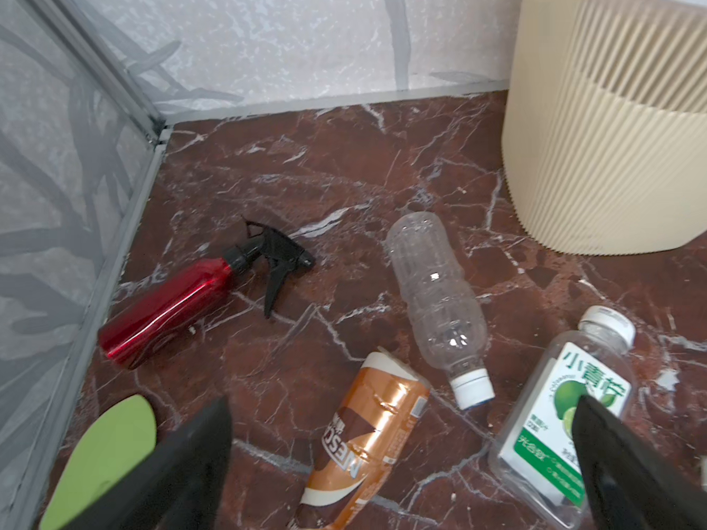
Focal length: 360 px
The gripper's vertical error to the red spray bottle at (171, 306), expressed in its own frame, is 13.3 centimetres down.
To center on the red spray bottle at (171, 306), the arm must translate left.
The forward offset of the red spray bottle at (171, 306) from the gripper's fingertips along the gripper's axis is 20.5 centimetres.
